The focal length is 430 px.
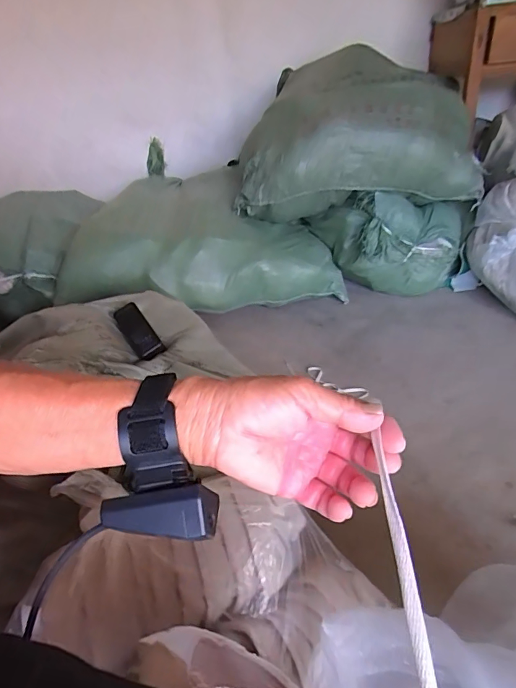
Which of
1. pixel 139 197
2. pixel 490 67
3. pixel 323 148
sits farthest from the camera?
pixel 139 197

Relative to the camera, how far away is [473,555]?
66.4 centimetres

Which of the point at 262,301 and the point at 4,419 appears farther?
the point at 262,301

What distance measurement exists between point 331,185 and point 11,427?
1.236m

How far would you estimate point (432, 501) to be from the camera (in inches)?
29.63

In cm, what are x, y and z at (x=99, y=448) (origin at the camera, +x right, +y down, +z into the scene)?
(-9.9, 6.5, 26.6)

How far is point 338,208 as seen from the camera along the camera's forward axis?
4.725 ft

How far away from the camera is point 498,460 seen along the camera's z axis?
818 millimetres

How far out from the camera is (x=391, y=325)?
1.320 m

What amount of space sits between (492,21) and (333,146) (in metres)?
0.671

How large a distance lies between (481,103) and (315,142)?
1.053 m

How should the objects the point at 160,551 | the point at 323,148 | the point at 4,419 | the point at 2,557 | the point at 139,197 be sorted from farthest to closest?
the point at 139,197 > the point at 323,148 > the point at 2,557 > the point at 160,551 > the point at 4,419

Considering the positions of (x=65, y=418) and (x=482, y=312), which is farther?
(x=482, y=312)

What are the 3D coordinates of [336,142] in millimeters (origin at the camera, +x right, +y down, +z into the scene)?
(232, -592, 1254)

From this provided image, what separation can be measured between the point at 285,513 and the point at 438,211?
3.877 ft

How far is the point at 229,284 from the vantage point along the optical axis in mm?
1330

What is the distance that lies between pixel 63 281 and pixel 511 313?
4.524 feet

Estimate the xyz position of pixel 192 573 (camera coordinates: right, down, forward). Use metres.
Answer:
(-0.074, 0.259, 0.480)

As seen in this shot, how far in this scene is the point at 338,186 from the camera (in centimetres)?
133.1

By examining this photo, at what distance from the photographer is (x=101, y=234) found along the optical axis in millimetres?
1354

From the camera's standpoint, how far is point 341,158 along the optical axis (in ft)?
4.164

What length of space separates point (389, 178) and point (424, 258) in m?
0.268

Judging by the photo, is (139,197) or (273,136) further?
(139,197)
